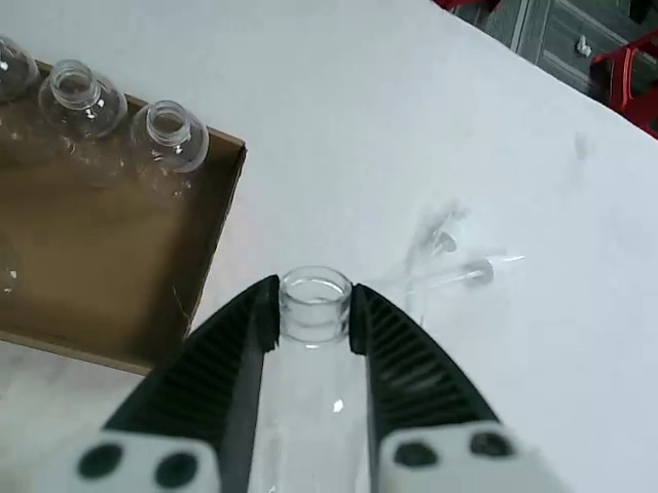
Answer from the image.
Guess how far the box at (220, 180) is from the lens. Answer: 13.5 in
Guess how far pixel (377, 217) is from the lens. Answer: 15.1 in
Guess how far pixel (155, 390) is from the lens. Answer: 3.6 in
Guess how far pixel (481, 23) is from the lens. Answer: 52.2 in
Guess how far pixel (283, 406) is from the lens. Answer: 12.9 in
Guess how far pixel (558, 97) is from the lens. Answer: 18.8 in
